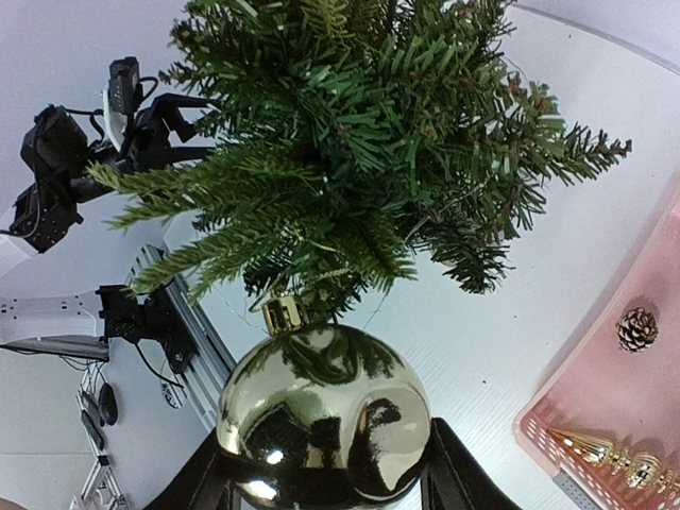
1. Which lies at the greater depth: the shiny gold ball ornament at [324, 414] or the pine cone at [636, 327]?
pine cone
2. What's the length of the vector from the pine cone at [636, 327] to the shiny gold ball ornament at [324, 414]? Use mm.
330
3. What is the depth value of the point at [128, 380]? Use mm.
702
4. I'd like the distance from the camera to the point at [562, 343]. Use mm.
315
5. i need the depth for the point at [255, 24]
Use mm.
117
